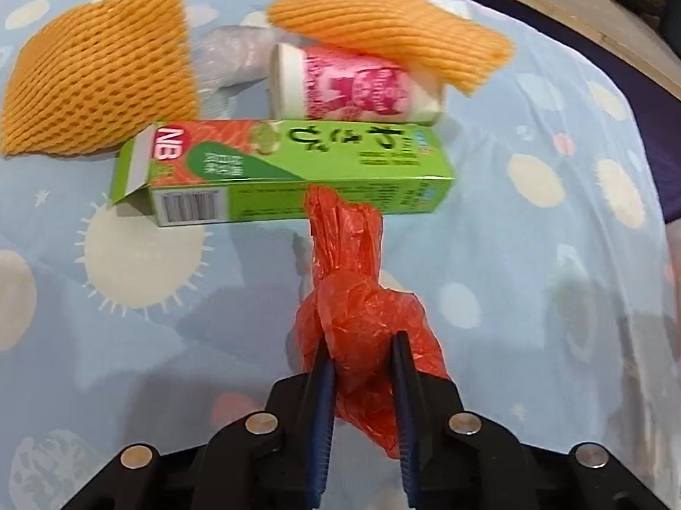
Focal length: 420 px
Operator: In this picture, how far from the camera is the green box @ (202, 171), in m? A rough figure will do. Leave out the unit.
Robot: 0.17
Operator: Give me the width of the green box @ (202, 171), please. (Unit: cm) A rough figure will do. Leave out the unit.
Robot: 5
